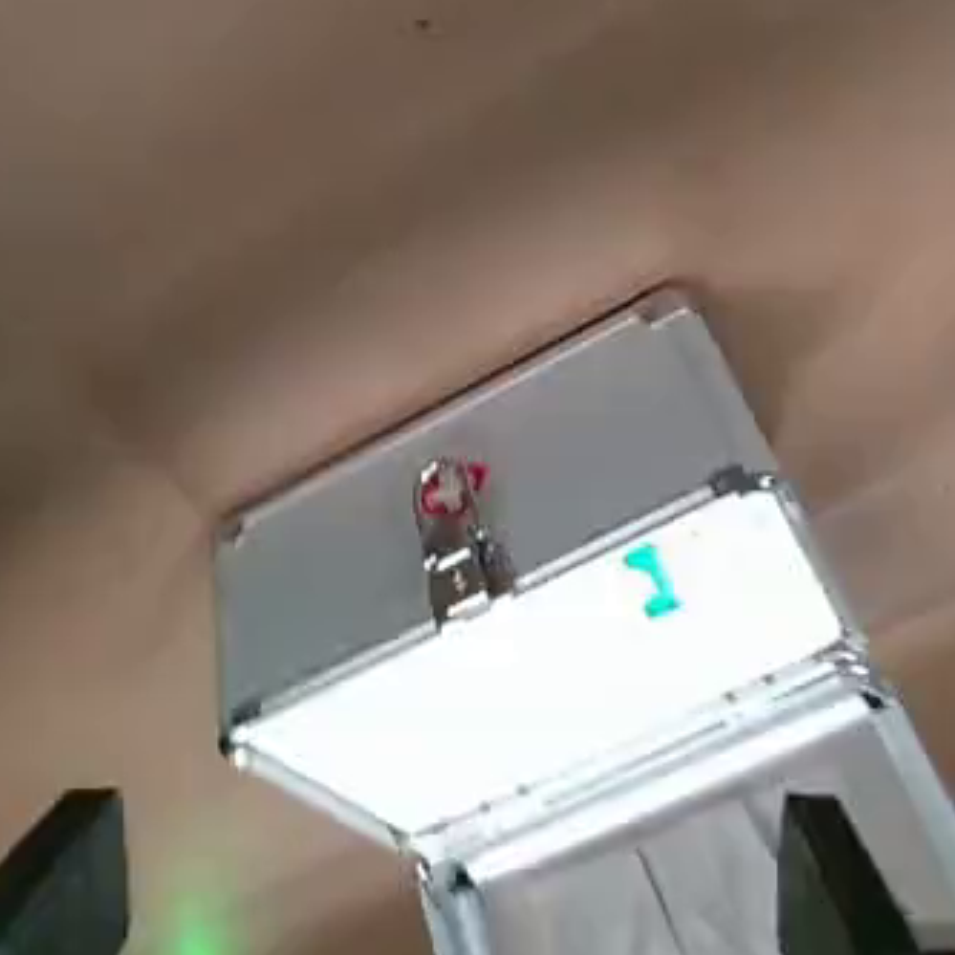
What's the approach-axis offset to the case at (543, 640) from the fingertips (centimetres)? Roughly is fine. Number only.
29
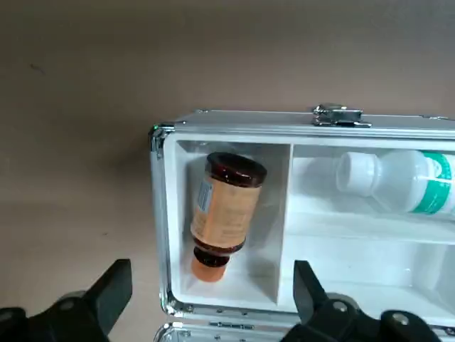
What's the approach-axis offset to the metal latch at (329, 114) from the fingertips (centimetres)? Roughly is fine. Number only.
3
